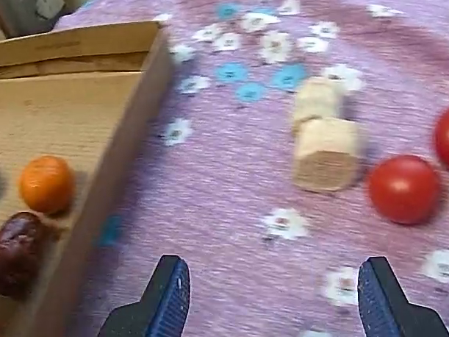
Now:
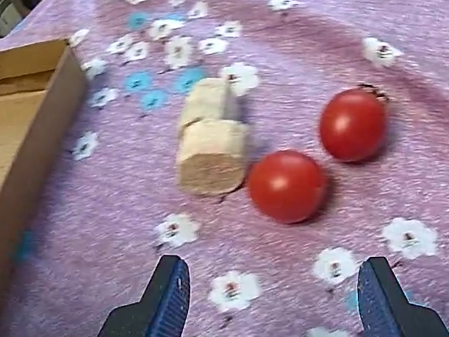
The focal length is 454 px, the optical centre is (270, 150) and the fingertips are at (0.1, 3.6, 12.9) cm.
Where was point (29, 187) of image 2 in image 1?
[118, 170]
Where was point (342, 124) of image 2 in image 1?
out of view
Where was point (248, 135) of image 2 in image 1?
[364, 137]
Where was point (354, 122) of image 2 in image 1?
out of view
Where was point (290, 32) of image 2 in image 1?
[389, 39]
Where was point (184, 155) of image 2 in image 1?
[303, 151]
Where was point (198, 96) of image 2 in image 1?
[310, 94]
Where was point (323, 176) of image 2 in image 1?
[434, 182]
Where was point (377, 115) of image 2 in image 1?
out of view
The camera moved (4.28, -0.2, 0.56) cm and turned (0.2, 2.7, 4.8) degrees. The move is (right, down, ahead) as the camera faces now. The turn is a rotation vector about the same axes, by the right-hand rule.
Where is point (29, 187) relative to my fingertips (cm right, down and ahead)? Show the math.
Match in image 1: (118, 170)
Lens distortion: too large to triangulate
Depth by eye ≈ 22.9 cm
Right of the camera ≈ -13.5 cm
Down from the camera ≈ 2.0 cm
Offset = (right, down, depth) - fingertips = (-13.5, 2.0, 22.9) - (0.1, 3.6, 12.9) = (-13.6, -1.6, 10.0) cm
Is that point where the fingertips would close? no
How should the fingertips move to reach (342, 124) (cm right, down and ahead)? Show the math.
Match in image 1: out of view, so can't triangulate
Depth by eye ≈ 18.7 cm
Right of the camera = (x - centre x) · depth / focal length = (342 - 270) · 18.7 / 454 = 3.0 cm
Down from the camera = (y - centre y) · depth / focal length = (124 - 150) · 18.7 / 454 = -1.1 cm
Offset = (right, down, depth) - fingertips = (3.0, -1.1, 18.7) - (0.1, 3.6, 12.9) = (2.9, -4.7, 5.8) cm
Is that point where the fingertips would close? no
